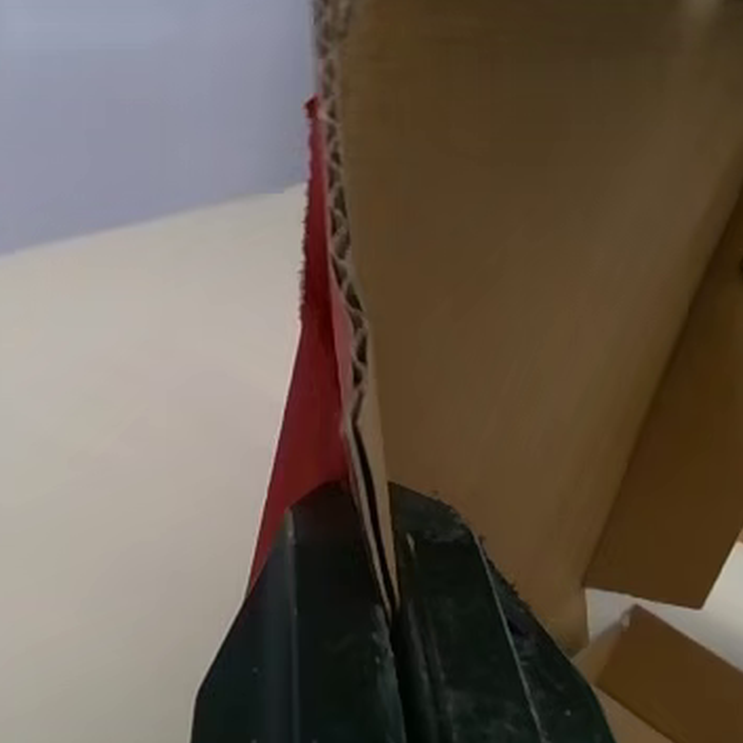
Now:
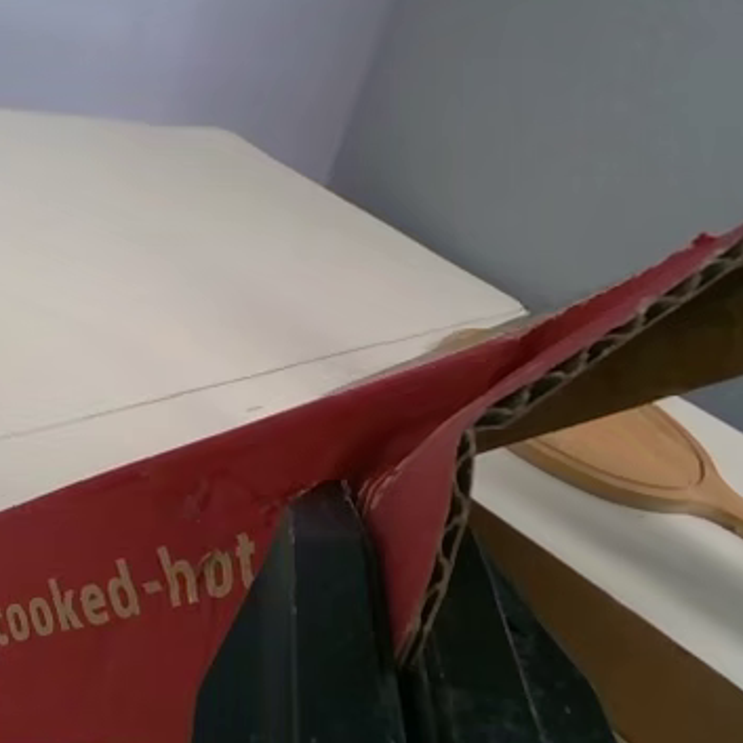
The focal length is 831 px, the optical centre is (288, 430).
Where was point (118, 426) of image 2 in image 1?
hidden
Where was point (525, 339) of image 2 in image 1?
on the gripper
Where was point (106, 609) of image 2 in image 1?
out of view
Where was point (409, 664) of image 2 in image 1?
on the gripper
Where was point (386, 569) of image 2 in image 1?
on the gripper
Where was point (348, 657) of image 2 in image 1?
on the gripper
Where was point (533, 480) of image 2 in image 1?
out of view
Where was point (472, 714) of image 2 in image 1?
on the gripper
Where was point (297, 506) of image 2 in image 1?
on the gripper
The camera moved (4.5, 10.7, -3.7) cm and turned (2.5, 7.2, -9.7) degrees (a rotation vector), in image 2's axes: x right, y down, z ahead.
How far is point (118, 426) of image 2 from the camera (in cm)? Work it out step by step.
Match in image 1: hidden, so can't triangulate
Depth by eye ≈ 35.3 cm
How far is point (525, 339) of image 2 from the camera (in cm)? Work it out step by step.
Match in image 1: it moves with the camera, so can't triangulate
Depth by eye ≈ 8.5 cm
